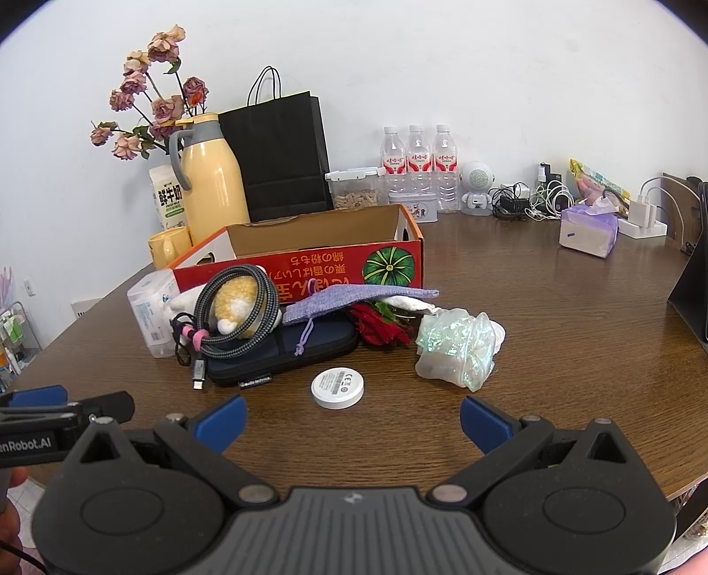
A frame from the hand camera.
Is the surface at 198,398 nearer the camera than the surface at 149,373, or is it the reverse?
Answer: The surface at 198,398 is in front.
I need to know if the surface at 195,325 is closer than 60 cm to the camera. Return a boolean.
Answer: True
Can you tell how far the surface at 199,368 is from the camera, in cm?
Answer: About 26.6 cm.
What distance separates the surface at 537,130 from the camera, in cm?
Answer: The surface at 537,130 sits about 67.0 cm away.
